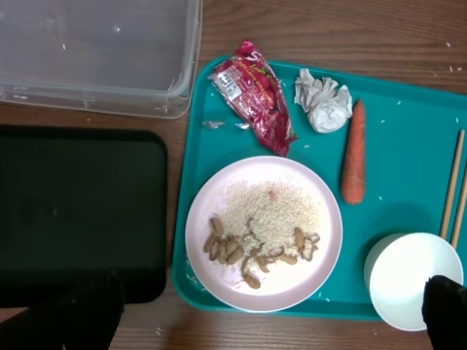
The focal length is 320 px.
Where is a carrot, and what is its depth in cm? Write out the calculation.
Position in the image: (354, 168)
Endpoints: (353, 109), (353, 203)
Size in the image = 203 − 109 = 94 px
Real size ≈ 11.7 cm
Depth = focal length × real size / size in the image = 320 × 11.7 / 94 = 39.8 cm
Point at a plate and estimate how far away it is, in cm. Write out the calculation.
Position in the image: (291, 282)
Endpoints: (186, 234), (341, 234)
Size in the image = 341 − 186 = 155 px
Real size ≈ 18.7 cm
Depth = focal length × real size / size in the image = 320 × 18.7 / 155 = 38.6 cm
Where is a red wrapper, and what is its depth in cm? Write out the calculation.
Position in the image: (244, 78)
Endpoints: (229, 58), (291, 142)
Size in the image = √((291 − 229)² + (142 − 58)²) = 104 px
Real size ≈ 11.8 cm
Depth = focal length × real size / size in the image = 320 × 11.8 / 104 = 36.3 cm
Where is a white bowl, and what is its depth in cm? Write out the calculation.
Position in the image: (411, 257)
Endpoints: (378, 312), (441, 238)
Size in the image = √((441 − 378)² + (312 − 238)²) = 97 px
Real size ≈ 11.6 cm
Depth = focal length × real size / size in the image = 320 × 11.6 / 97 = 38.3 cm
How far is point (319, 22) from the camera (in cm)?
39.8
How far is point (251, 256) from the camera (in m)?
0.381
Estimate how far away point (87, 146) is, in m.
0.359
